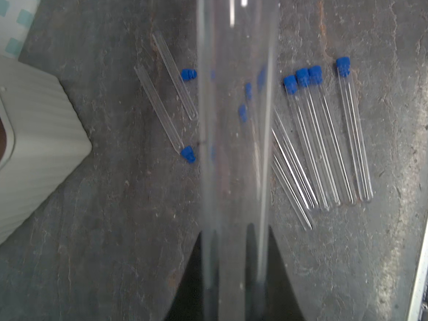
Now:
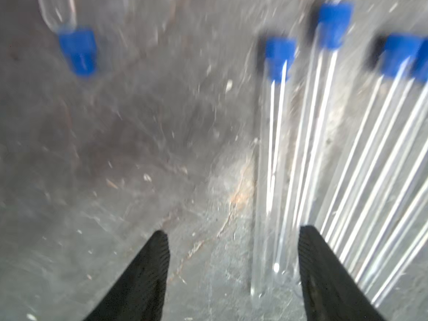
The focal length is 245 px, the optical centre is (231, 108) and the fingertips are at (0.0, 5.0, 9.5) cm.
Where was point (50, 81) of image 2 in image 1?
[182, 173]
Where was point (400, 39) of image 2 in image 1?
[285, 79]
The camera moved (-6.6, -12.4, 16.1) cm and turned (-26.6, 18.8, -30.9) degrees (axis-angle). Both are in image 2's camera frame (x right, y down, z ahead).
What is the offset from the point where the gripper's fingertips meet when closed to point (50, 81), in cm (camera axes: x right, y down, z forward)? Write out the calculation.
In image 1: (182, 173)
Lens distortion: small, but non-square pixels can throw off triangulation
Depth by eye: about 13.3 cm
Right of the camera = (x - centre x) * depth / focal length = (50 - 231) * 13.3 / 245 = -9.8 cm
Down from the camera = (y - centre y) * depth / focal length = (81 - 108) * 13.3 / 245 = -1.5 cm
From the fingertips = (right, down, depth) - fingertips = (-9.8, -1.5, 13.3) - (0.0, 5.0, 9.5) = (-9.8, -6.5, 3.8) cm
Between the fingers? no
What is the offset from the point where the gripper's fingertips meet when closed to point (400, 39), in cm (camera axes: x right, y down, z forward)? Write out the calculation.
In image 1: (285, 79)
Lens distortion: small
Corrected for the turn = (285, 79) rotated by (26.6, -18.8, 30.9) degrees = (250, -29)
Shift in x = 250 - 400 = -150 px
Pixels from centre = 250 - 231 = 19 px
Depth = (focal length * move right - pixels from centre * move ahead) / shift = (245 * (-6.6) - 19 * 16.1) / (-150) = (-1617 - 305.9) / (-150) = -1922.9 / (-150) = 12.8 cm
Right of the camera: about 8.8 cm
Down from the camera: about -3.4 cm
From the fingertips = (right, down, depth) - fingertips = (8.8, -3.4, 12.8) - (0.0, 5.0, 9.5) = (8.8, -8.4, 3.3) cm
Between the fingers? no
